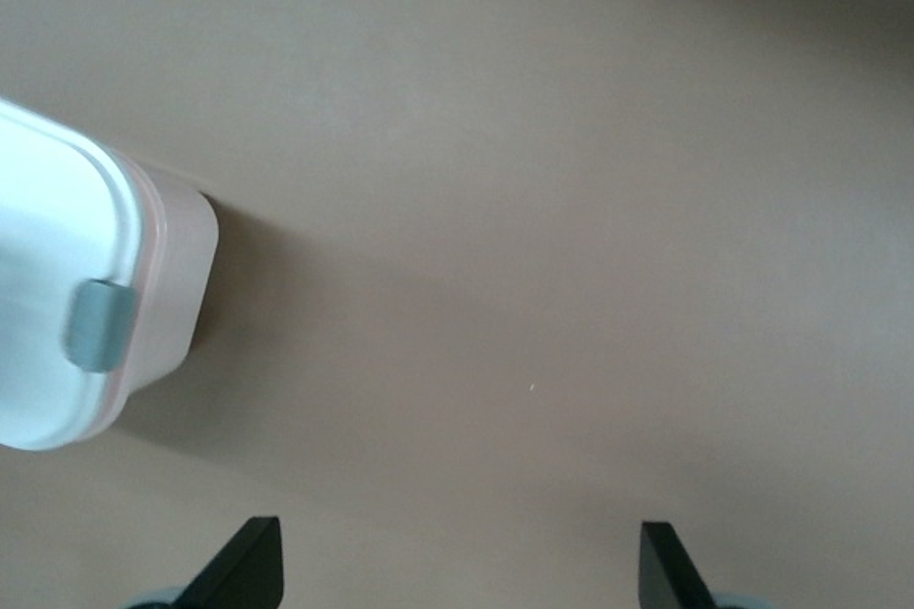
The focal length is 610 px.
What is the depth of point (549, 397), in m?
0.591
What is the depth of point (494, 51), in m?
0.552
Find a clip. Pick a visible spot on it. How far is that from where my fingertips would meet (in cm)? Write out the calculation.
Where the fingertips would meet: pixel (467, 537), depth: about 16.4 cm
Clip: pixel (95, 324), depth: about 44.9 cm
Forward = object depth - fingertip depth = 44.9 - 16.4 = 28.5 cm
Right of the fingertips: about -29.6 cm
Down from the fingertips: about -5.3 cm
Distance = sqrt(forward^2 + right^2 + down^2) = sqrt(28.5^2 + (-29.6)^2 + (-5.3)^2) = 41.4 cm
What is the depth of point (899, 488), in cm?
58.4
